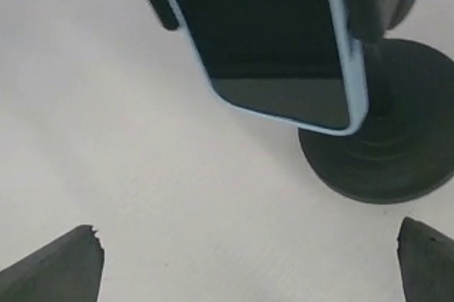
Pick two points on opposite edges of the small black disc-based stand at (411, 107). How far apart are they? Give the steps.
Actual size: about 10.9 cm
Edges: (344, 194), (450, 59)
Size in pixels = sqrt((450 - 344)^2 + (194 - 59)^2) = 172 px
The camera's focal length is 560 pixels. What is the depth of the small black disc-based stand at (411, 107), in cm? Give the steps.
Depth = focal length * actual size / size in pixels = 560 * 10.9 / 172 = 35.5 cm
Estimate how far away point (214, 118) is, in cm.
40.2
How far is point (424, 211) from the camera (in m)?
0.332
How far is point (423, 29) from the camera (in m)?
0.378
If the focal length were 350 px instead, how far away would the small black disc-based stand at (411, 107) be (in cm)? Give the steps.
Depth = focal length * actual size / size in pixels = 350 * 10.9 / 172 = 22.2 cm
